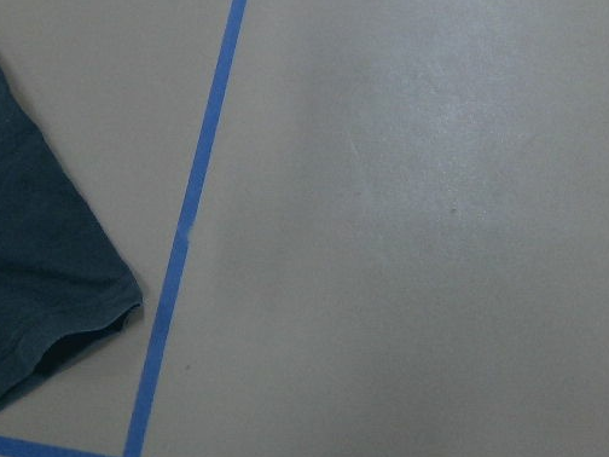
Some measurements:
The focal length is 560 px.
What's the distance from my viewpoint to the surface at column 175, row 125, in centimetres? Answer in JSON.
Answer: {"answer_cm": 35.9}
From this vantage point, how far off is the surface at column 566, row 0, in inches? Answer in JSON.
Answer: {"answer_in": 13.7}
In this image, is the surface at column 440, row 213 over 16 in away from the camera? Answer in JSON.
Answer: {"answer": false}
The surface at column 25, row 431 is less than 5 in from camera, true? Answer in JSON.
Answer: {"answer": false}
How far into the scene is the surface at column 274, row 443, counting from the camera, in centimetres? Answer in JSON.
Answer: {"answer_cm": 29.7}
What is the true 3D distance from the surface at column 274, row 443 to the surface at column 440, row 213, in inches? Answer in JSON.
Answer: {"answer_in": 6.1}
